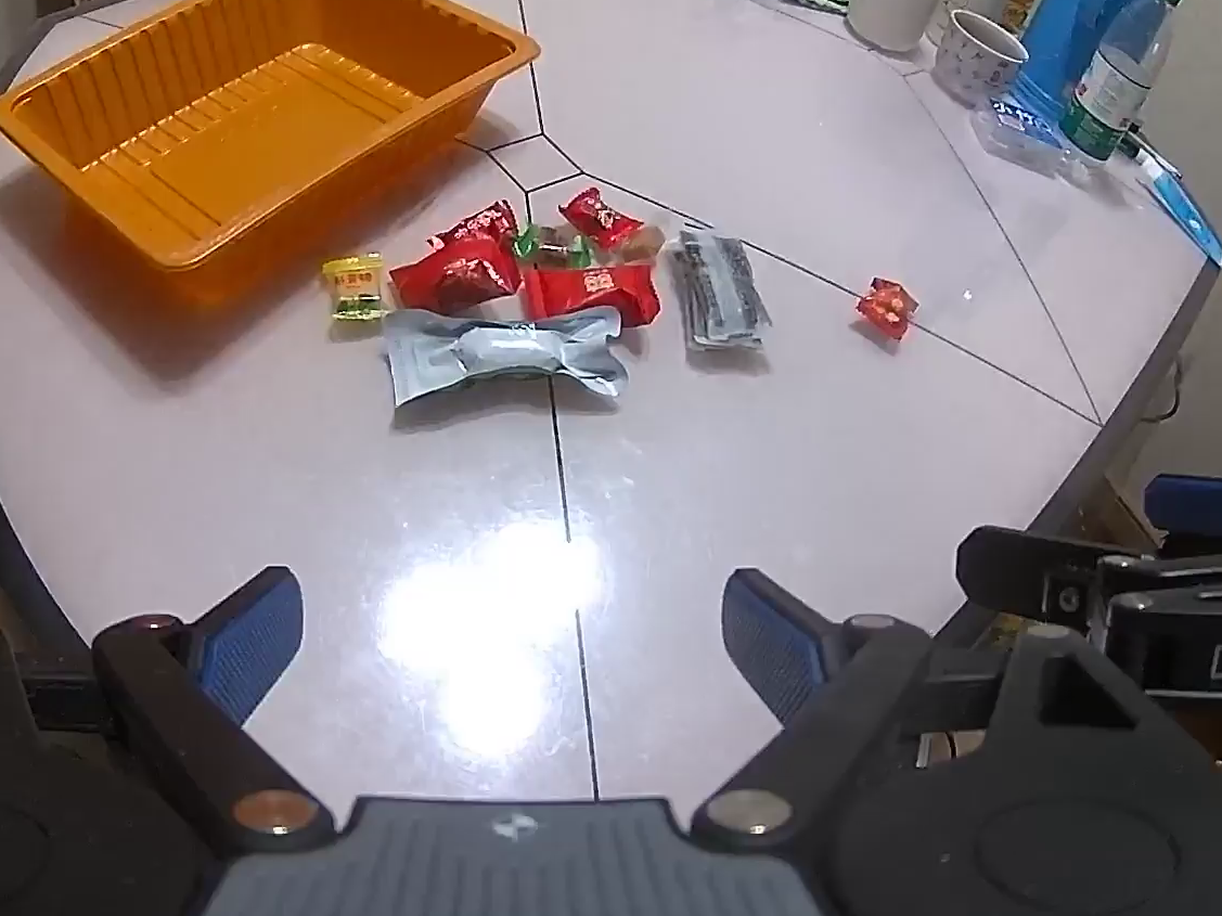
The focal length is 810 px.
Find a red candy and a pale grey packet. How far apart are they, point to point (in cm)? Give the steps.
Red candy: pixel (627, 286), depth ~ 40.7 cm
Pale grey packet: pixel (434, 350), depth ~ 38.6 cm
Gap across the image ~ 10.1 cm
Depth gap = 40.7 - 38.6 = 2.1 cm
Straight-line distance = sqrt(gap across the image**2 + depth gap**2) = sqrt(10.1**2 + 2.1**2) = 10.3 cm
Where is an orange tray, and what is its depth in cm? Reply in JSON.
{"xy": [229, 130], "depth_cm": 48.7}
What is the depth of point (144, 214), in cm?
43.5
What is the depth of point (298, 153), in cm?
48.0
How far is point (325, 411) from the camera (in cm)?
37.9
